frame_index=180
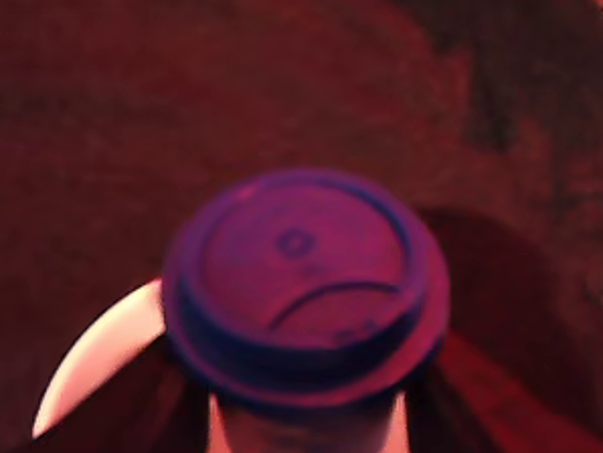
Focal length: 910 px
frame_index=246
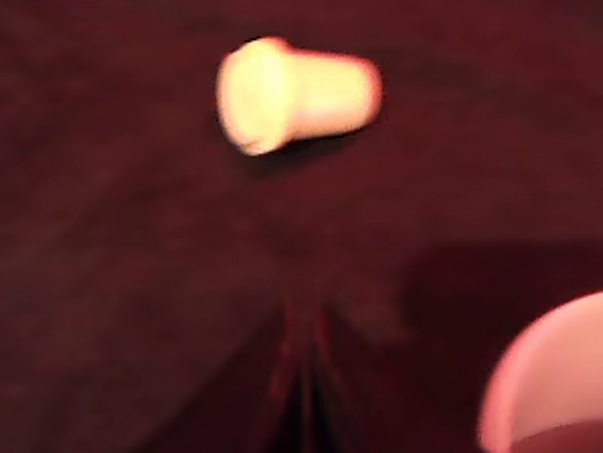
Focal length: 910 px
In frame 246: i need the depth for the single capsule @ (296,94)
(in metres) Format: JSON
{"result_m": 0.282}
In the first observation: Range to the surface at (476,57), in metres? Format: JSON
{"result_m": 0.349}
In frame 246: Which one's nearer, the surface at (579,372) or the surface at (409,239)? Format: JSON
{"result": "surface at (579,372)"}
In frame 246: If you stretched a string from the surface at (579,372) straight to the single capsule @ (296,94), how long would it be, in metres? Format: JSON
{"result_m": 0.123}
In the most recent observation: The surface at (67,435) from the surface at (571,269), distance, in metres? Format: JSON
{"result_m": 0.158}
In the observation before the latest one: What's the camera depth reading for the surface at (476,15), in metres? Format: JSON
{"result_m": 0.361}
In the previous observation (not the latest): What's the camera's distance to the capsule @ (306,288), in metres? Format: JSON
{"result_m": 0.108}
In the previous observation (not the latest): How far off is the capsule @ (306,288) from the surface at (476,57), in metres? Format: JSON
{"result_m": 0.260}
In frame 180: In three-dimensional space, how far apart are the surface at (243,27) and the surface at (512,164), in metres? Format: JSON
{"result_m": 0.110}
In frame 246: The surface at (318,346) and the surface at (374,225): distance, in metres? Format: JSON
{"result_m": 0.177}
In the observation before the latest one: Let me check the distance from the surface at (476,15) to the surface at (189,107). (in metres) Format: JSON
{"result_m": 0.125}
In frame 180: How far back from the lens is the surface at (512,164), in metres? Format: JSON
{"result_m": 0.320}
